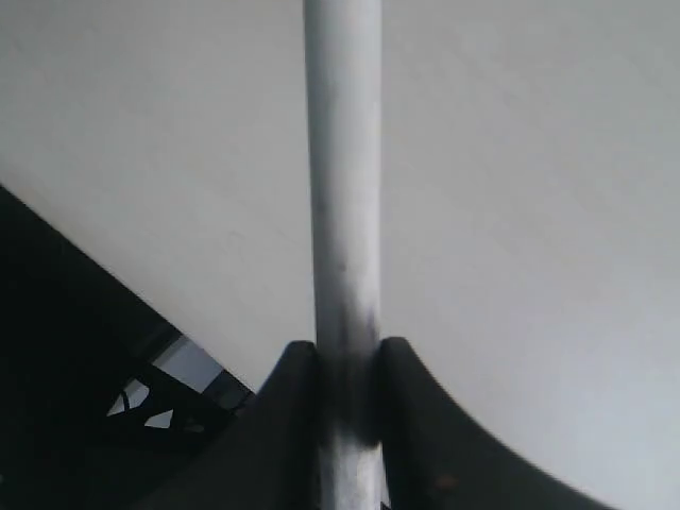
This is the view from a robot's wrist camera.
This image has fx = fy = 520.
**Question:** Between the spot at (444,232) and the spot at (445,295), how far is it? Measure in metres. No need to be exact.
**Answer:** Roughly 0.03 m.

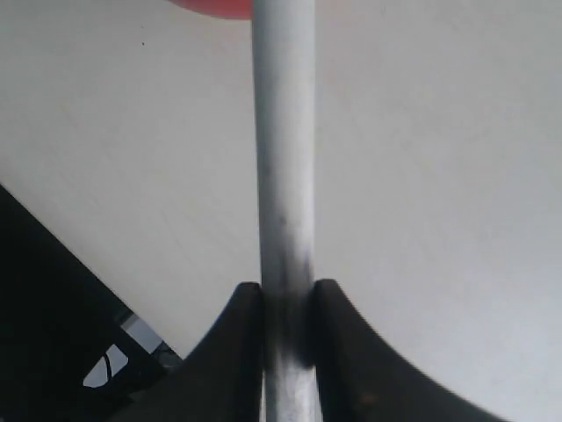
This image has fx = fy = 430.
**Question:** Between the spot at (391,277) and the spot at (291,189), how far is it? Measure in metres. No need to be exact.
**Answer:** Roughly 0.20 m.

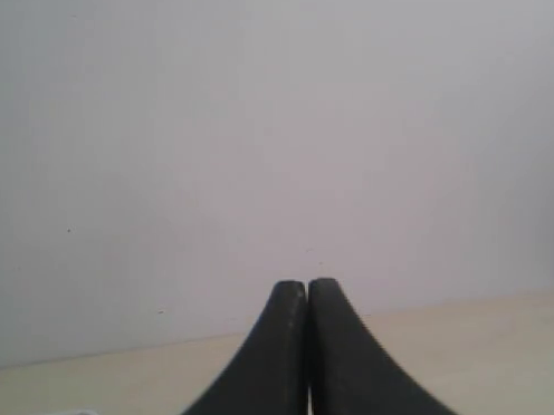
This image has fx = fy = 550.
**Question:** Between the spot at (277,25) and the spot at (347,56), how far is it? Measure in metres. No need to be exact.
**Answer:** Roughly 0.09 m.

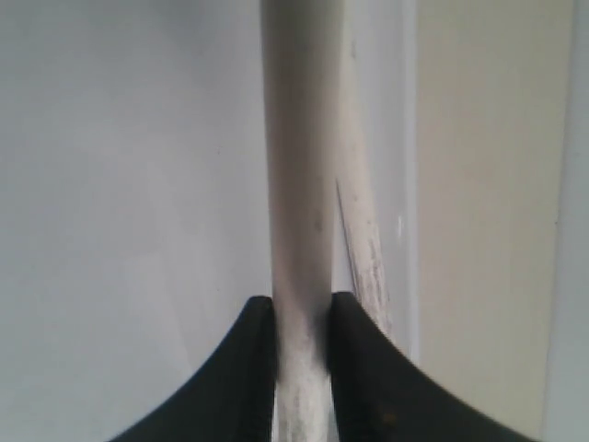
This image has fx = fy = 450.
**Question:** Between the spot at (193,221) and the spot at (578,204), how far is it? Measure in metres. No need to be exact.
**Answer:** Roughly 0.26 m.

